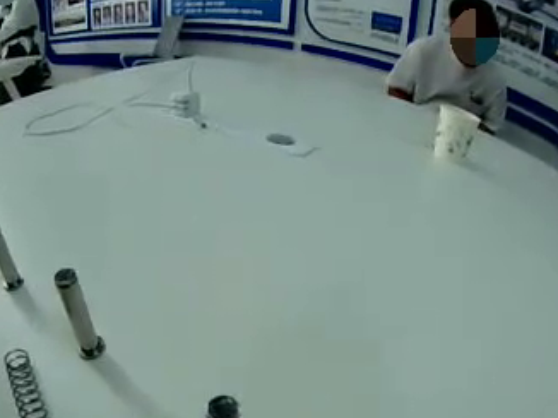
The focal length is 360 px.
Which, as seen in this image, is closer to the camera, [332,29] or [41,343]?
[41,343]

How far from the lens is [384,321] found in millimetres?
226

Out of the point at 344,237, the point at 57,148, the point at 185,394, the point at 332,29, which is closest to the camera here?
the point at 185,394

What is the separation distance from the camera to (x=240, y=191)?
35.2cm

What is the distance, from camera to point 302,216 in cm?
32.4

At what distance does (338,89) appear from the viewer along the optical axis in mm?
885

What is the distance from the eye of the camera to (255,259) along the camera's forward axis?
26.5 cm

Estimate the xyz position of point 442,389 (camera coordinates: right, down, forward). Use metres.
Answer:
(0.104, 0.103, 0.182)

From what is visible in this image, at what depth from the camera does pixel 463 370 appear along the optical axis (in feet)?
0.640

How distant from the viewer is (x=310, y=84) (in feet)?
2.922

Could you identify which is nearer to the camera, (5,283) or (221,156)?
(5,283)

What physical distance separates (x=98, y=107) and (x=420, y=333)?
63.7 centimetres

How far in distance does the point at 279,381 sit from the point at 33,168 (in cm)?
38.4

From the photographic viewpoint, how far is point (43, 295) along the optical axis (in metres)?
0.202

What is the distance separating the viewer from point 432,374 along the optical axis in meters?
0.191

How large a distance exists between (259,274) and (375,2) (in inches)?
83.43

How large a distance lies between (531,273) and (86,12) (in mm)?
4201

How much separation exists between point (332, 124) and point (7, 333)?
0.545m

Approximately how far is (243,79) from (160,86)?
210 millimetres

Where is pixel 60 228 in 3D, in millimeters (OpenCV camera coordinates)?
(-186, 12, 269)

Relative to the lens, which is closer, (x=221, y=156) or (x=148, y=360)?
(x=148, y=360)

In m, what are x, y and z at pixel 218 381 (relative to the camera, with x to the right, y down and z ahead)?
(-0.031, 0.090, 0.172)

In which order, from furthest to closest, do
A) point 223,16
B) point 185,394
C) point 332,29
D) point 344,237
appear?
point 223,16, point 332,29, point 344,237, point 185,394
